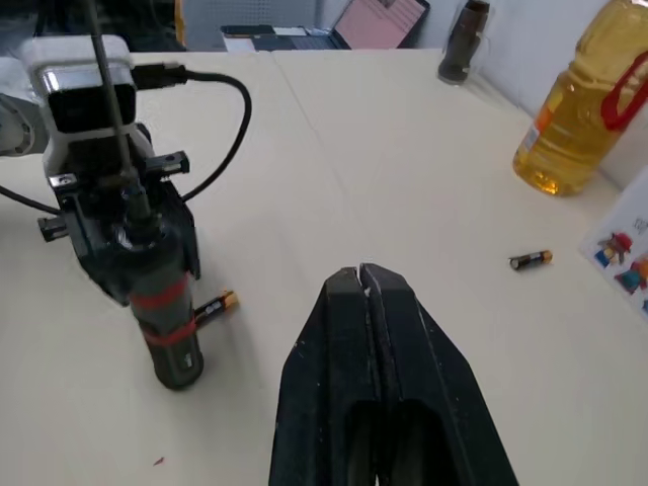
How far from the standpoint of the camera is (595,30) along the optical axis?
1.453 feet

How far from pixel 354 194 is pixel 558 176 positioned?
0.275m

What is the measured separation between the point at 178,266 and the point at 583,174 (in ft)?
1.684

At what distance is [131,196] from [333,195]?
1.018ft

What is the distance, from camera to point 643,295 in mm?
403

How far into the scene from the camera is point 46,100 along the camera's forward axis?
0.612 feet

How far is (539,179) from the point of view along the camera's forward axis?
525 mm

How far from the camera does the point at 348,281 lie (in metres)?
0.082

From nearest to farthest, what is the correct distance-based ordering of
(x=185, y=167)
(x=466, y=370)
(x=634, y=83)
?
1. (x=466, y=370)
2. (x=185, y=167)
3. (x=634, y=83)

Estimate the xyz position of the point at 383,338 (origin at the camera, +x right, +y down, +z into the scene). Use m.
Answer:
(0.011, 0.016, 0.068)

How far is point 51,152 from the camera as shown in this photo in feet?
0.719

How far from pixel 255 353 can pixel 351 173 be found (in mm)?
270

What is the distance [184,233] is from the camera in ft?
0.647

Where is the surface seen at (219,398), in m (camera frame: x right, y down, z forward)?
(-0.071, 0.112, 0.284)

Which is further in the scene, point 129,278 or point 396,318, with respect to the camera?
point 129,278

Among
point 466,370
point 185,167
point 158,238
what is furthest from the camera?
point 185,167

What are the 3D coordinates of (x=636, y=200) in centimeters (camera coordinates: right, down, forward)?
(32.1, -4.2, 39.6)

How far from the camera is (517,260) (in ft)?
1.353

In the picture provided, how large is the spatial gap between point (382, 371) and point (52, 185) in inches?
8.56

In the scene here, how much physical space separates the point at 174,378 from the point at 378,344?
0.765 feet

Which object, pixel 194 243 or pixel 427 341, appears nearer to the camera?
pixel 427 341

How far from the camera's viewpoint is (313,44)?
1178mm

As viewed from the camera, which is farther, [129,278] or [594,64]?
[594,64]
